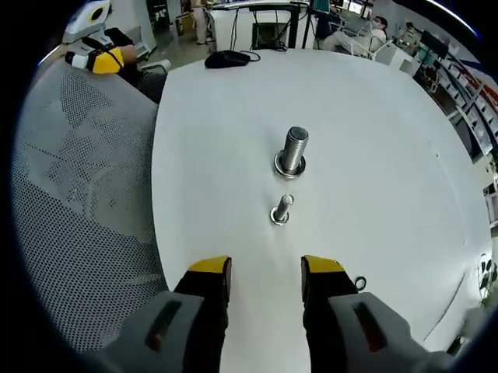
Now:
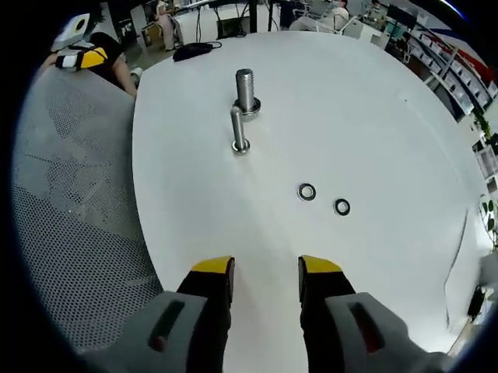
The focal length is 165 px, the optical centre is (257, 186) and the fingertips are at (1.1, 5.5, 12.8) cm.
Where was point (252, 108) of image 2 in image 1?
[296, 169]
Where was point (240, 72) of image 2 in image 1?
[294, 134]
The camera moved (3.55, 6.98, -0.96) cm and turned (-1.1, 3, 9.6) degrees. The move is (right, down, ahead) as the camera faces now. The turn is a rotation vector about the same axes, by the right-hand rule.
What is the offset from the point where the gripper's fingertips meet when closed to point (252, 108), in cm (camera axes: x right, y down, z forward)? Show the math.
In image 1: (296, 169)
Lens distortion: too large to triangulate
Estimated depth ≈ 19.1 cm
Right of the camera ≈ -0.7 cm
Down from the camera ≈ -9.9 cm
From the fingertips = (right, down, depth) - fingertips = (-0.7, -9.9, 19.1) - (1.1, 5.5, 12.8) = (-1.8, -15.4, 6.3) cm
Between the fingers? no
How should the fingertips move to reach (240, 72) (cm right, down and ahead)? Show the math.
In image 1: (294, 134)
Lens distortion: too large to triangulate
Estimated depth ≈ 14.6 cm
Right of the camera ≈ -1.9 cm
Down from the camera ≈ -12.3 cm
From the fingertips = (right, down, depth) - fingertips = (-1.9, -12.3, 14.6) - (1.1, 5.5, 12.8) = (-3.0, -17.8, 1.8) cm
Between the fingers? no
